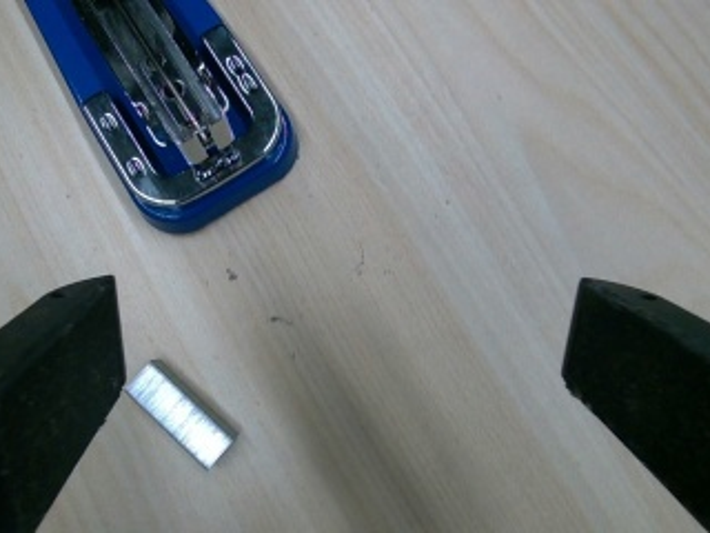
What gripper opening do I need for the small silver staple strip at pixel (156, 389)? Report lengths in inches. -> The small silver staple strip at pixel (156, 389): about 0.5 in.
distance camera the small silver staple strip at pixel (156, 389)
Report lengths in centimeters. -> 14.8 cm, roughly.
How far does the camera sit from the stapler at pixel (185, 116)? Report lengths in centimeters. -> It's 14.3 cm away.
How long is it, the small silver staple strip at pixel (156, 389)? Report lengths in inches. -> Estimated 1.4 in.
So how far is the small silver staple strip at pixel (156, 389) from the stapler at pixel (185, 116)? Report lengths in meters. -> Around 0.083 m, point to point.
